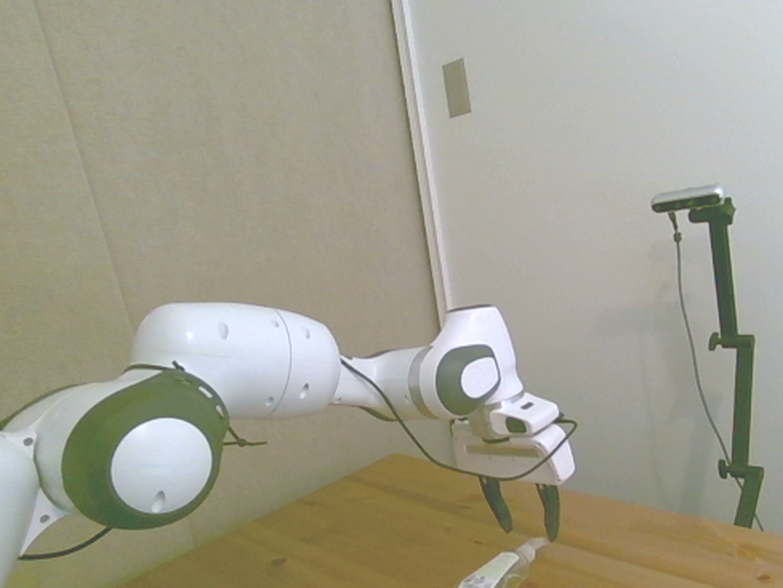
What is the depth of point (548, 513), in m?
0.886
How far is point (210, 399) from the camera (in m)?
0.509
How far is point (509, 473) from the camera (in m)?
0.899
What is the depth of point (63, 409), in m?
0.471
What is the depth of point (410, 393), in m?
0.789
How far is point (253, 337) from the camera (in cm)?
55.9
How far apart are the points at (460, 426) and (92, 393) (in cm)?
54.6
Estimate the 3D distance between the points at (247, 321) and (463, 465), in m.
0.470
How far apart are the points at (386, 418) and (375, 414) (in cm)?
1.7
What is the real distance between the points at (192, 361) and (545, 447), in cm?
45.1
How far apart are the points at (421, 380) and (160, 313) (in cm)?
31.3
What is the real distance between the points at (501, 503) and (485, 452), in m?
0.091
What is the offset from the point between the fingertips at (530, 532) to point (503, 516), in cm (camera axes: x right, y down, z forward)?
-4.0, -2.0, 1.7
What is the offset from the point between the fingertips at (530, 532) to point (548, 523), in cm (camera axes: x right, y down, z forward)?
2.2, -2.5, -4.8
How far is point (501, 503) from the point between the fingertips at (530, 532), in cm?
6.0
